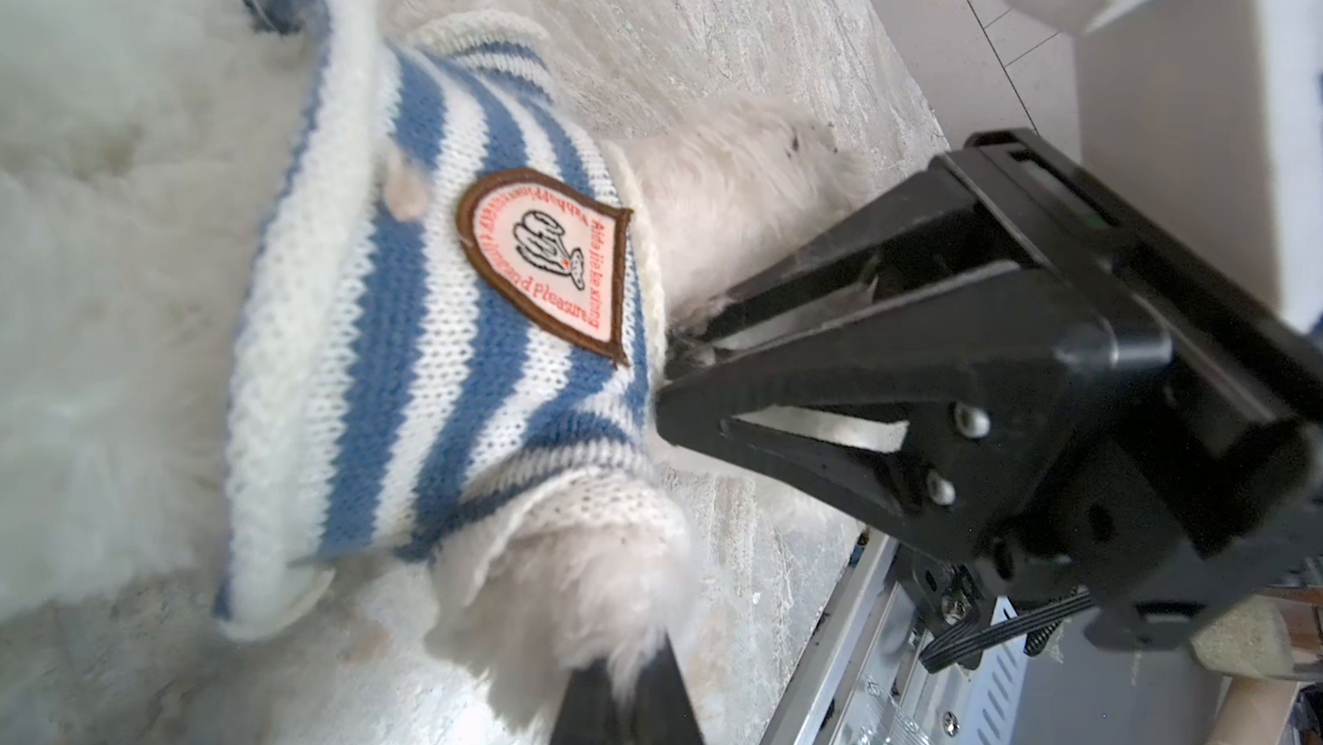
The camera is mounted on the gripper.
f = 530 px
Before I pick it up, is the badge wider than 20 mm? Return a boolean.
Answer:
True
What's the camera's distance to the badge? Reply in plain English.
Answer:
It's about 99 mm away.
